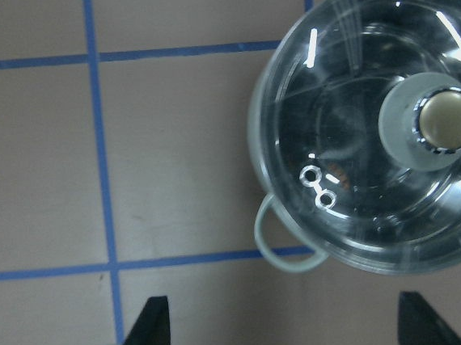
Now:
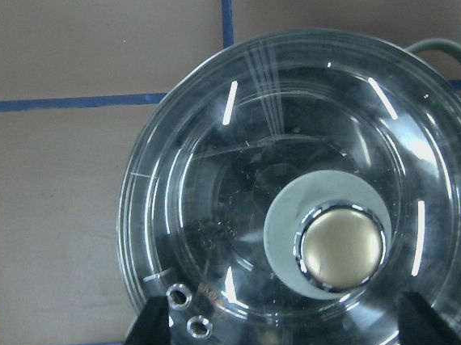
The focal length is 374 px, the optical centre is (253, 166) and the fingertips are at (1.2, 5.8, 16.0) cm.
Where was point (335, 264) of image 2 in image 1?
[447, 130]
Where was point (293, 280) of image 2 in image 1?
[403, 155]
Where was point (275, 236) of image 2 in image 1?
[390, 122]
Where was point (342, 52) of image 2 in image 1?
out of view
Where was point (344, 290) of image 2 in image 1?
[454, 150]
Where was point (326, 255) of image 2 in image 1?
[439, 126]
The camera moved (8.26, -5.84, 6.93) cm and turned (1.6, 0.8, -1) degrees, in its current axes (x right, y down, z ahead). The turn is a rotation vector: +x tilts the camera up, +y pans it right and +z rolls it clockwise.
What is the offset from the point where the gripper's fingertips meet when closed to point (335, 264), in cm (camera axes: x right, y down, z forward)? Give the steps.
In image 1: (447, 130)
Lens distortion: small
With the camera's turn undone = (447, 130) rotated by (-1.6, -0.8, 1) degrees = (441, 144)
Disparity in y = 144 - 264 = -120 px
Pixels from centre = 144 - 166 = -22 px
Depth = (focal length · move down - pixels from centre · move ahead) / disparity = (374 · (-5.84) - (-22) · 6.93) / (-120) = (-2184.16 - (-152.46)) / (-120) = -2031.7 / (-120) = 16.9 cm
Right of the camera = (x - centre x) · depth / focal length = (335 - 253) · 16.9 / 374 = 3.7 cm
Down from the camera = (y - centre y) · depth / focal length = (264 - 166) · 16.9 / 374 = 4.4 cm
From the fingertips = (right, down, depth) - fingertips = (3.7, 4.4, 16.9) - (1.2, 5.8, 16.0) = (2.5, -1.4, 0.9) cm
Between the fingers? maybe
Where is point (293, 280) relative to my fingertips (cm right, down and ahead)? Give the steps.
In image 1: (403, 155)
Lens distortion: small
With the camera's turn undone = (403, 155) rotated by (-1.6, -0.8, 1) degrees = (397, 168)
Disparity in y = 168 - 280 = -112 px
Pixels from centre = 168 - 166 = 2 px
Depth = (focal length · move down - pixels from centre · move ahead) / disparity = (374 · (-5.84) - 2 · 6.93) / (-112) = (-2184.16 - 13.86) / (-112) = -2198.02 / (-112) = 19.6 cm
Right of the camera = (x - centre x) · depth / focal length = (293 - 253) · 19.6 / 374 = 2.1 cm
Down from the camera = (y - centre y) · depth / focal length = (280 - 166) · 19.6 / 374 = 6.0 cm
From the fingertips = (right, down, depth) - fingertips = (2.1, 6.0, 19.6) - (1.2, 5.8, 16.0) = (0.9, 0.2, 3.6) cm
Between the fingers? no
